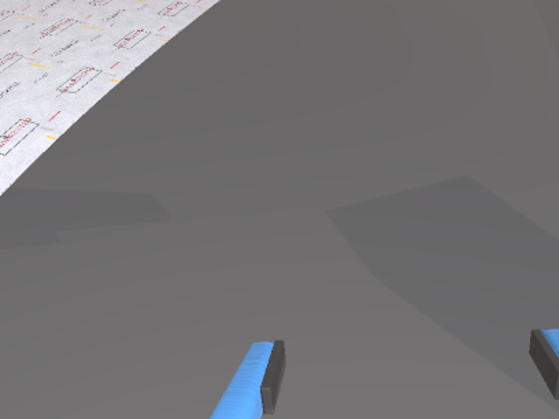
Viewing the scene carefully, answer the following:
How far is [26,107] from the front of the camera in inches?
61.34

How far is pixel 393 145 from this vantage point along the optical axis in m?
0.324

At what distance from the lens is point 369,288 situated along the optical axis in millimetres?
235

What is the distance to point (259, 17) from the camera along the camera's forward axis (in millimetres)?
466

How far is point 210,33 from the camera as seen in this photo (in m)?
0.429

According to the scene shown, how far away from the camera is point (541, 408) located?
0.620 feet

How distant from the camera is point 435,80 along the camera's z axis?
0.402m

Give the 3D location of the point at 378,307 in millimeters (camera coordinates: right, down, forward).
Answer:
(42, 42, 227)

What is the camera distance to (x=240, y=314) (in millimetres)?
220

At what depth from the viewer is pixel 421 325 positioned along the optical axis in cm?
22.1
